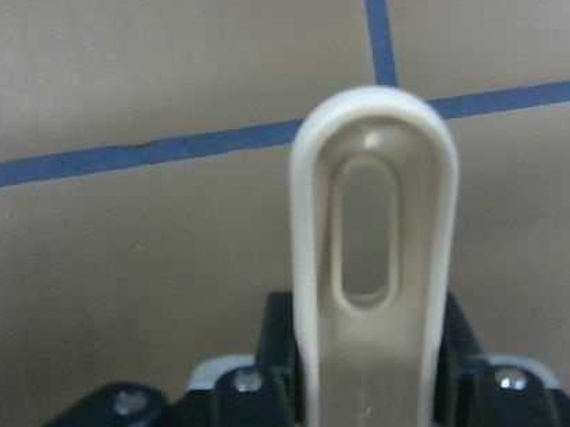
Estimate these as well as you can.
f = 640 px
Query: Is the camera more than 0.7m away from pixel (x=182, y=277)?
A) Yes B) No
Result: B) No
